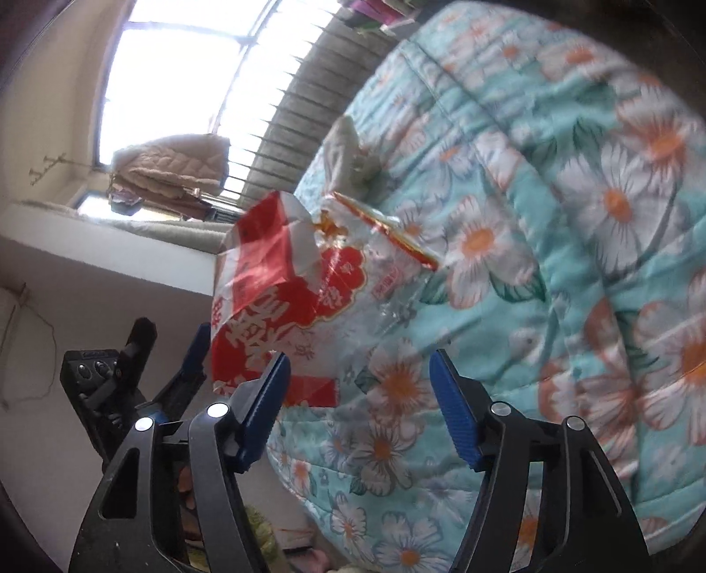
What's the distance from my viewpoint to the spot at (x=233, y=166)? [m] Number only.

2.072

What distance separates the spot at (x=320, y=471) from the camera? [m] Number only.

0.231

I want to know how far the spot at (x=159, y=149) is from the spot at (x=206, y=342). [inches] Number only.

83.1

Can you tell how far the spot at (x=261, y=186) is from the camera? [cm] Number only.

230.7

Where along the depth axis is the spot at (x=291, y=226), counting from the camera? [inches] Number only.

7.7

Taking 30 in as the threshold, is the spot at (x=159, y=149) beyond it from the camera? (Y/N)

Y

